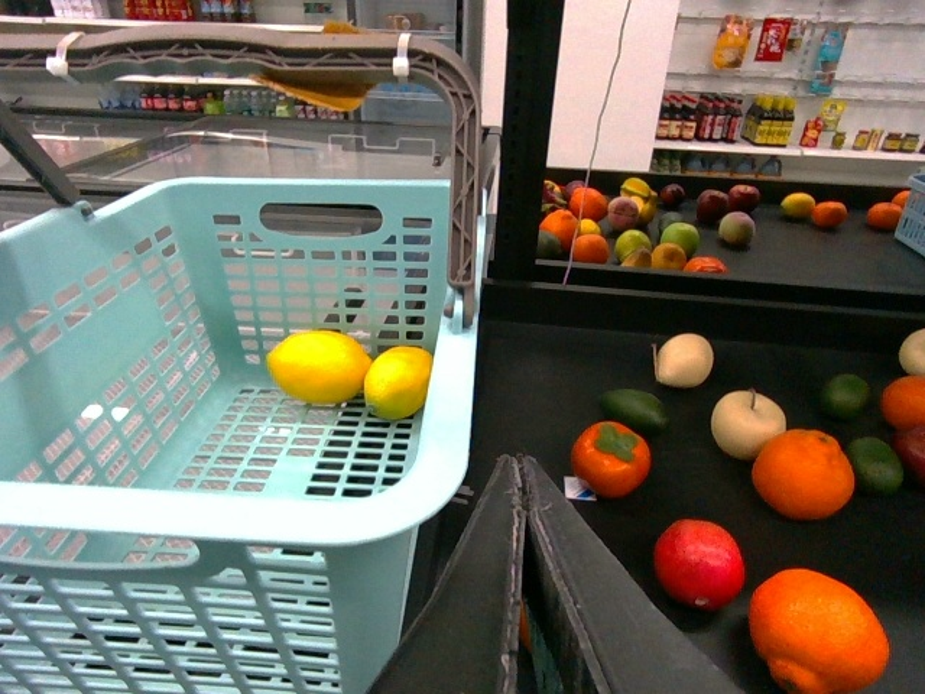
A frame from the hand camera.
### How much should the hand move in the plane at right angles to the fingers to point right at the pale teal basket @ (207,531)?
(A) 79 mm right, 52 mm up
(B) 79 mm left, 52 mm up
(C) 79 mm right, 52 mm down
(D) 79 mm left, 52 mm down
(D) 79 mm left, 52 mm down

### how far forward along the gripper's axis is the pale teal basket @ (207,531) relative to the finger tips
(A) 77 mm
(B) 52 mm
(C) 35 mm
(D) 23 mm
(C) 35 mm

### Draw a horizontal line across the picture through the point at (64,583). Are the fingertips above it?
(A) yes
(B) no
(A) yes

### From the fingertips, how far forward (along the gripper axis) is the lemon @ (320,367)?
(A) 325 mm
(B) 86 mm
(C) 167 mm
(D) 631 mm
(A) 325 mm

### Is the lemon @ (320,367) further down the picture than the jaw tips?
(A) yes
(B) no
(B) no

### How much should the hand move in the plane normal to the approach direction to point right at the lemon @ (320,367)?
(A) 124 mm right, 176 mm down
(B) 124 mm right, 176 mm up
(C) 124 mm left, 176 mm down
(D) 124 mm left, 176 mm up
(C) 124 mm left, 176 mm down

